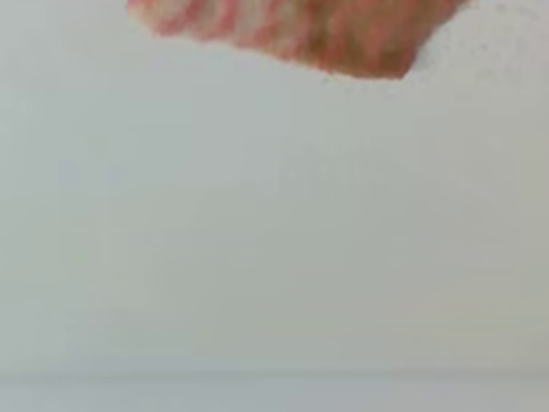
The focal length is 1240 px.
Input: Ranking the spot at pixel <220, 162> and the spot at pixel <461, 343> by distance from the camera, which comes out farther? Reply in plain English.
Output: Of the pair the spot at pixel <220, 162> and the spot at pixel <461, 343>, the one farther out is the spot at pixel <461, 343>.
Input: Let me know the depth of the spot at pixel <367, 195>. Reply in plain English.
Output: The z-distance from the camera to the spot at pixel <367, 195> is 51.5cm.
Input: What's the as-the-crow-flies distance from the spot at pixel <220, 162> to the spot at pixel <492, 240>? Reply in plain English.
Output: The distance of the spot at pixel <220, 162> from the spot at pixel <492, 240> is about 12.8cm.
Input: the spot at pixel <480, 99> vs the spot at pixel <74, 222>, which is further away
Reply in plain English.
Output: In terms of distance to the camera, between the spot at pixel <480, 99> and the spot at pixel <74, 222> the larger belongs to the spot at pixel <74, 222>.
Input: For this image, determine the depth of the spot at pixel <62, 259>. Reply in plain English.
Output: The distance between the lens and the spot at pixel <62, 259> is 56.0cm.
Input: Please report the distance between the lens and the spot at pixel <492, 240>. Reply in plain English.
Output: From the look of it, the spot at pixel <492, 240> is 54.6cm from the camera.
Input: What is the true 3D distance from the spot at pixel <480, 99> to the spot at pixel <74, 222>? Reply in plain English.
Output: The estimated distance from the spot at pixel <74, 222> to the spot at pixel <480, 99> is 18.1cm.
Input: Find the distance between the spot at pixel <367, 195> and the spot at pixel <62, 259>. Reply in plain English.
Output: The spot at pixel <367, 195> and the spot at pixel <62, 259> are 14.4cm apart.
